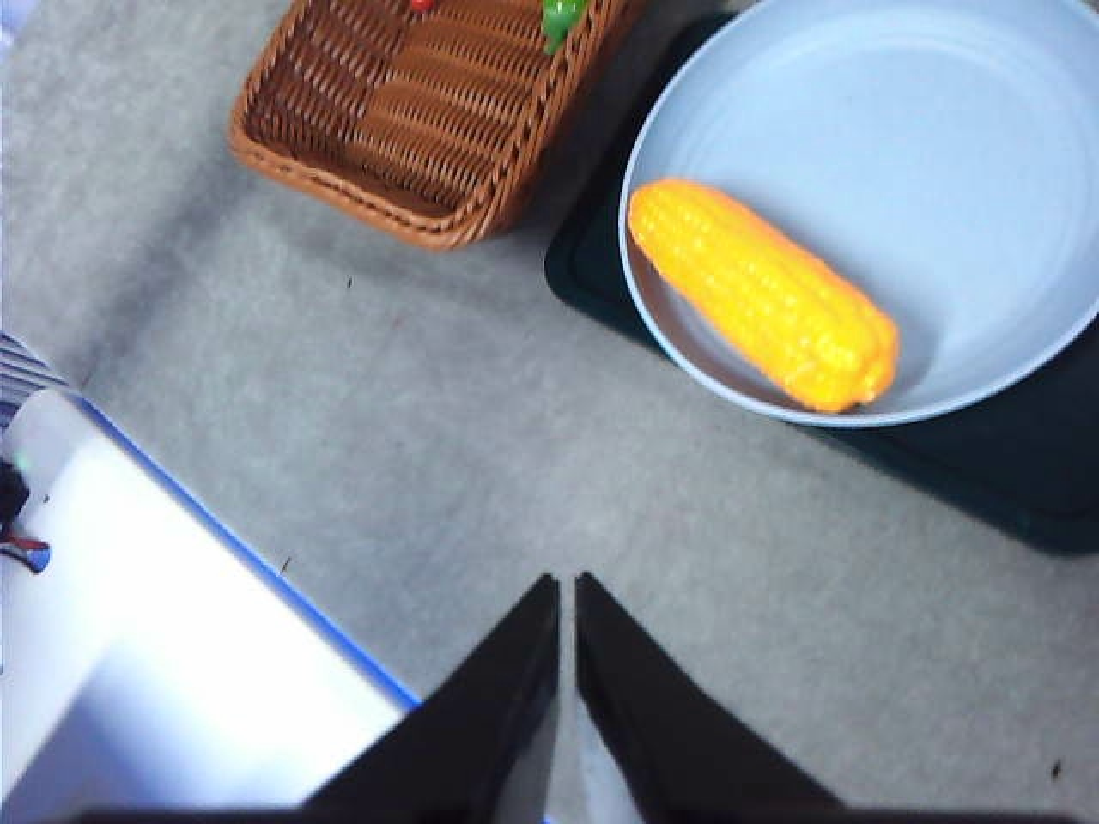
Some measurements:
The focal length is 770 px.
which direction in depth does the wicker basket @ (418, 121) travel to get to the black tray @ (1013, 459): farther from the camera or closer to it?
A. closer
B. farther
A.
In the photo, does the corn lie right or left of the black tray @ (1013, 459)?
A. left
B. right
A.
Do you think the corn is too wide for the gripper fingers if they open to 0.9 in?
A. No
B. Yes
B.
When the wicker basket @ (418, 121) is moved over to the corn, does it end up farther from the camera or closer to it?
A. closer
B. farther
A.
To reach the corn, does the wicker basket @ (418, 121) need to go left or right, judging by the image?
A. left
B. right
B.
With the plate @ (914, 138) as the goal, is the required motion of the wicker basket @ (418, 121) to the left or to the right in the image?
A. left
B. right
B.
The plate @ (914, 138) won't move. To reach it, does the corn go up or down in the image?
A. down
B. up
B.
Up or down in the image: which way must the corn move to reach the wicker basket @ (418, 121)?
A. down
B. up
B.
